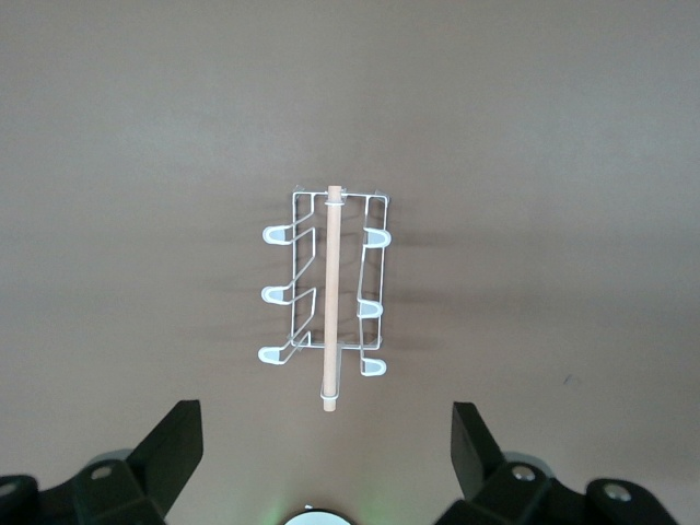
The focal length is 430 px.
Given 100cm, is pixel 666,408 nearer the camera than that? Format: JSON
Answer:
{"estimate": true}
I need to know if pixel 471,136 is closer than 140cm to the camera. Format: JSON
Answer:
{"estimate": true}
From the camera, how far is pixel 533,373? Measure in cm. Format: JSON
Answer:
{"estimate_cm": 65.1}
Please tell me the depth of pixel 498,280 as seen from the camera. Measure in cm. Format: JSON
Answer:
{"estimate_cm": 62.2}
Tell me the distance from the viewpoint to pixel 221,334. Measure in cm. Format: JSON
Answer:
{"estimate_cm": 64.3}
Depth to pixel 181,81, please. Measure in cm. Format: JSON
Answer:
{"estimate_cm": 57.1}
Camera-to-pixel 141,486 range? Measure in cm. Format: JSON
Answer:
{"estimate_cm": 11.0}
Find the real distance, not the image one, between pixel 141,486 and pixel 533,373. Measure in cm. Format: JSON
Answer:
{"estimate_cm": 64.4}
